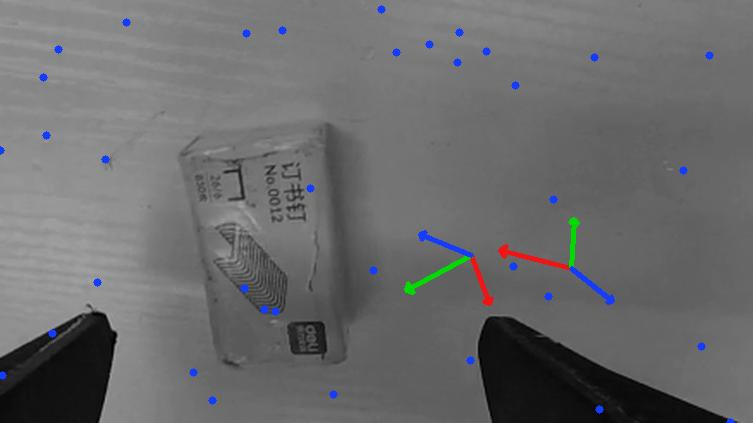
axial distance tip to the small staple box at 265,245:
1.2 cm.
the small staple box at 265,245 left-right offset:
Left by 0.6 cm.
